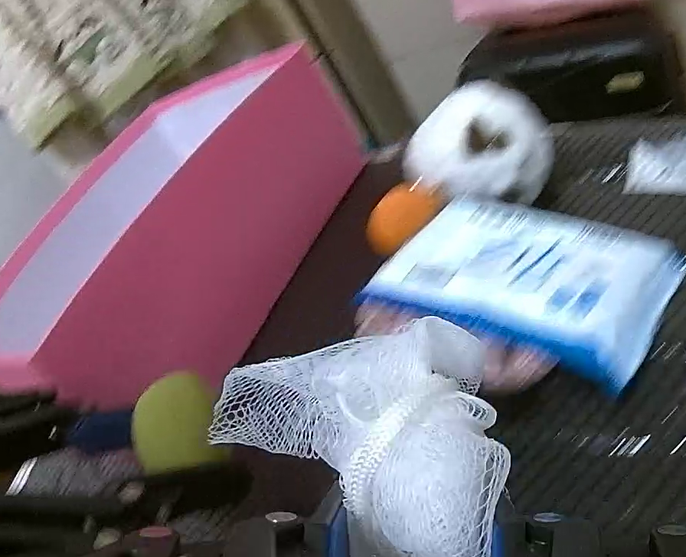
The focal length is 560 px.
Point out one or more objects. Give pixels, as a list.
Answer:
- white mesh bath puff (410, 440)

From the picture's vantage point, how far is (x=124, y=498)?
0.163 metres

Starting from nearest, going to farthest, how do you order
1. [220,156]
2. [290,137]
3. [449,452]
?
[449,452] → [220,156] → [290,137]

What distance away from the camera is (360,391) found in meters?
0.127

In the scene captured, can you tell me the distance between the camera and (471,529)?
3.96 inches

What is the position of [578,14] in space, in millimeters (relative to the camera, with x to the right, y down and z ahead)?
(348, -429, 773)

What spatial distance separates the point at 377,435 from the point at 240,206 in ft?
0.805

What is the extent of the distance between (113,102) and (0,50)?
0.856 ft

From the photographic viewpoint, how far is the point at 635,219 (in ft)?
0.856

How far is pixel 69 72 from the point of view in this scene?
3.102 ft

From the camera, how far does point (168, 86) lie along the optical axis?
1238 mm

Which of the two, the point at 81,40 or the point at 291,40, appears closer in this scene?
the point at 81,40

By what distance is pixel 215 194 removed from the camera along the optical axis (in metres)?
0.323

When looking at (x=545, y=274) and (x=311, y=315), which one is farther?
(x=311, y=315)

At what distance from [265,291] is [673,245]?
0.770 feet

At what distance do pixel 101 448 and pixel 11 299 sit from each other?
25.4cm

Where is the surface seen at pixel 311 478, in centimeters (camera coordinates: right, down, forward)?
(-1.5, 8.8, 24.3)

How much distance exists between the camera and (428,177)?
0.305 metres
